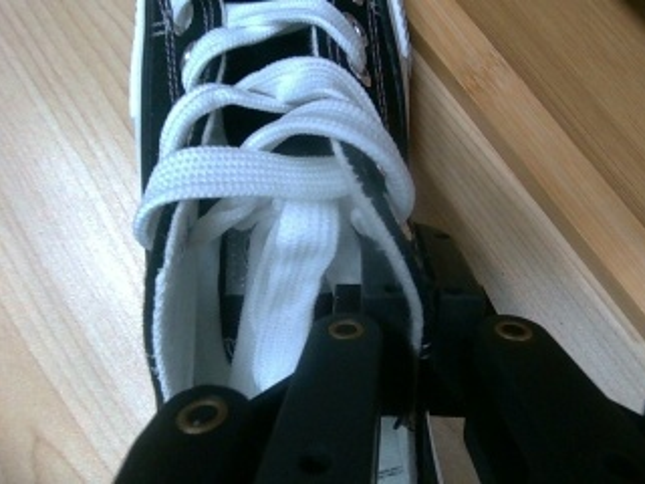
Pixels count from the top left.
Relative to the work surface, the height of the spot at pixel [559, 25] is 0.0 cm.
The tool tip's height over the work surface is 3.9 cm.
